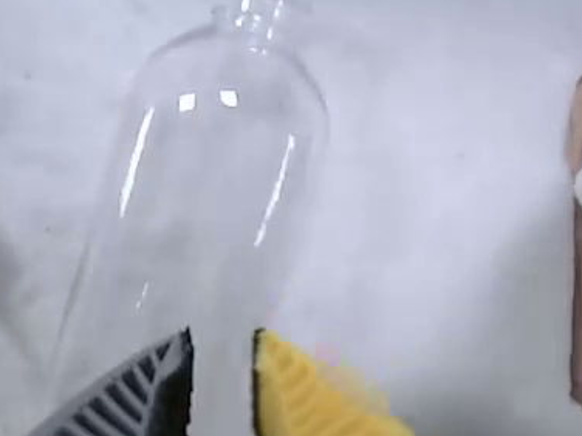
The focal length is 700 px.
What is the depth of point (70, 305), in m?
0.190
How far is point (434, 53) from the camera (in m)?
0.158
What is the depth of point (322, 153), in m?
0.167
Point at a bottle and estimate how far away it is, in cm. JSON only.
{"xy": [223, 132], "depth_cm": 17.2}
